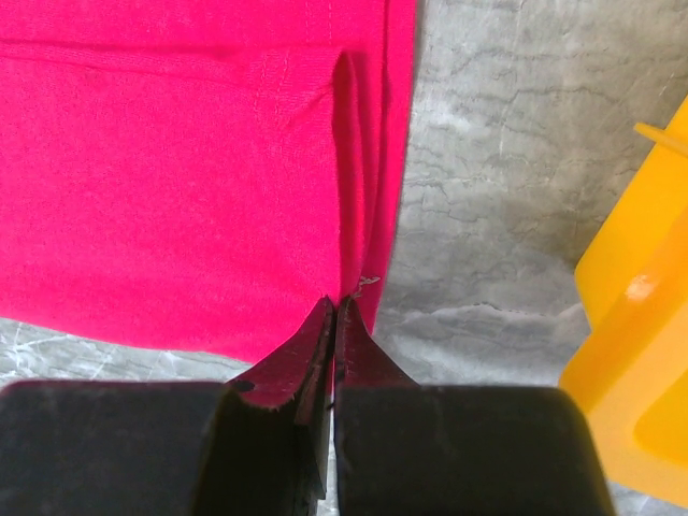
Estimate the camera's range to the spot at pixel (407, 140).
~12.5 centimeters.

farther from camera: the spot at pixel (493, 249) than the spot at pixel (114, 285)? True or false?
False.

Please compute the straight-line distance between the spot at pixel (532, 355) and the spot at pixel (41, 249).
~19.6 centimeters.

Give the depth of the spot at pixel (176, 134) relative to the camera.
~13.5 centimeters.

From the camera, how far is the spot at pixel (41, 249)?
~17.0 centimeters.

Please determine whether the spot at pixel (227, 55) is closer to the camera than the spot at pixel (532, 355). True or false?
True.

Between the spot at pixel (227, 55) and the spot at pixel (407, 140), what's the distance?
~5.7 centimeters.

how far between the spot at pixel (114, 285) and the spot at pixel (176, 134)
~7.5 centimeters.

